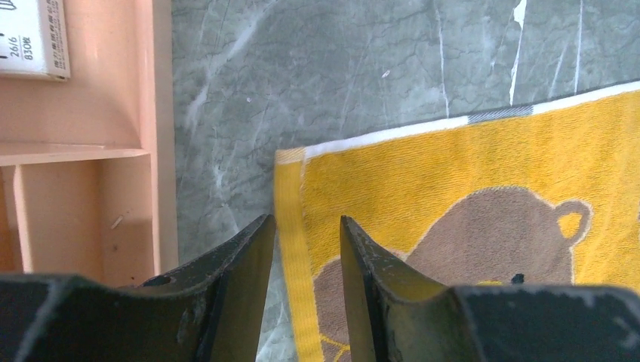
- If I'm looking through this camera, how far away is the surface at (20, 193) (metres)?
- 0.088 m
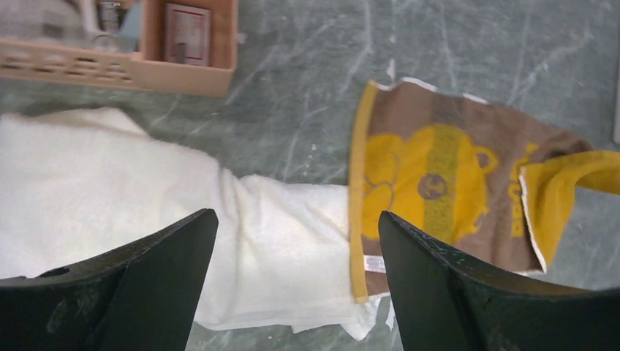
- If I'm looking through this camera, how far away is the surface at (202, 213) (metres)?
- 0.133 m
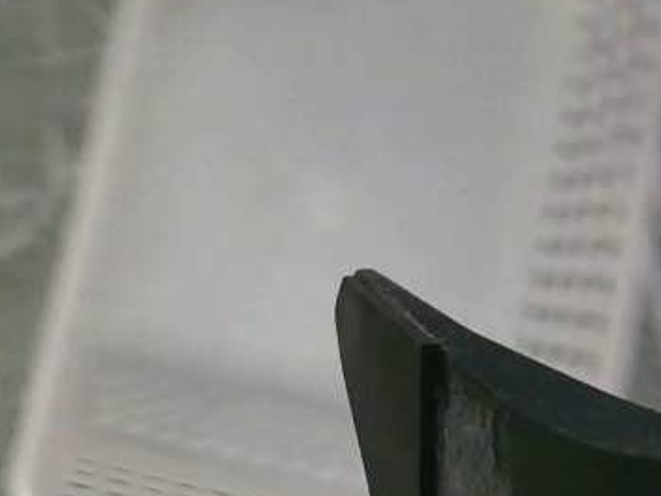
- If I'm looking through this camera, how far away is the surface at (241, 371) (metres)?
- 0.380 m
